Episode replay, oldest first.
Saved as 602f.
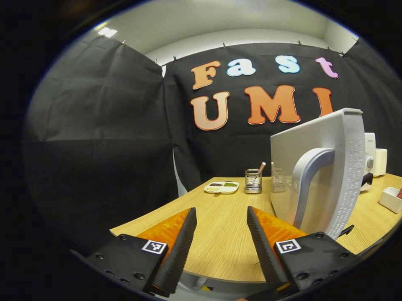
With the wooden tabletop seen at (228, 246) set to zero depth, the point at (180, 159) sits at ninety-two centimetres.
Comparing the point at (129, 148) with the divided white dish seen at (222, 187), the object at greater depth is the point at (129, 148).
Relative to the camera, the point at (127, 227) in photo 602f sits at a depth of twenty-six centimetres.
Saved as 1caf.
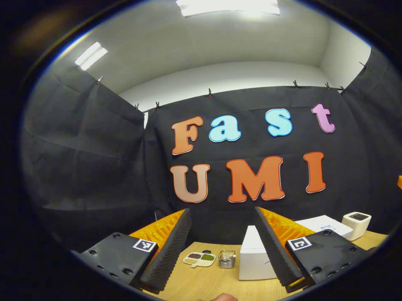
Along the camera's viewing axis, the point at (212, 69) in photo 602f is ninety-four centimetres out.
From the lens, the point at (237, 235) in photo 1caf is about seventy-two centimetres away.
